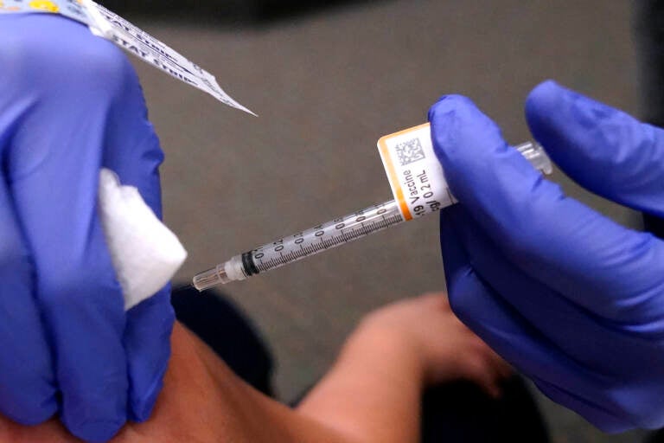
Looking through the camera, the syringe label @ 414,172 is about 0.215 meters away.
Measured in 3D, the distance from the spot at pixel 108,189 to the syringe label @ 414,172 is 0.075 meters.
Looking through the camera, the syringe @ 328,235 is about 0.243 meters away.
